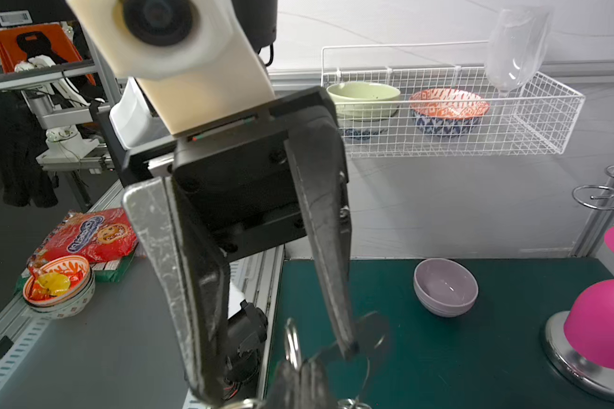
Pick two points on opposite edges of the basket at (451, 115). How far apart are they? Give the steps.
Physical span ≈ 19.9 cm
Edges: (452, 43), (454, 155)
Span in the image = sqrt((454 - 452)^2 + (155 - 43)^2) = 112 px
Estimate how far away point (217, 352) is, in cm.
11.5
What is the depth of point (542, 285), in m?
0.708
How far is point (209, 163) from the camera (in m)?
0.140
